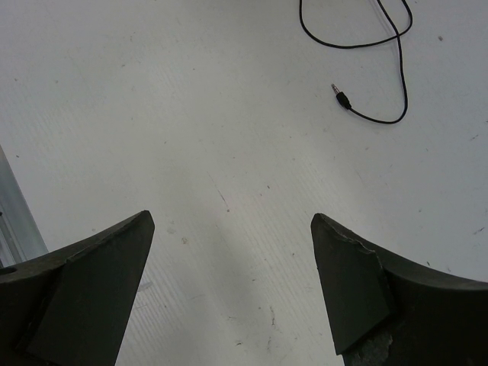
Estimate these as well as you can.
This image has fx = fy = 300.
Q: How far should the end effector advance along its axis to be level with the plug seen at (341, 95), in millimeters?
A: Estimated 192 mm.
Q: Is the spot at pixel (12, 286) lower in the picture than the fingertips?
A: Yes.
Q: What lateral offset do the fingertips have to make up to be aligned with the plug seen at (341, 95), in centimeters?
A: 10.8 cm right.
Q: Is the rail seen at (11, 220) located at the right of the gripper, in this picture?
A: No.
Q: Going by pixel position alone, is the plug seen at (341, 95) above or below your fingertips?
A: The plug seen at (341, 95) appears above the fingertips in the picture.
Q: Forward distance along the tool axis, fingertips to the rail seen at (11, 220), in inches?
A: 2.3 in forward.
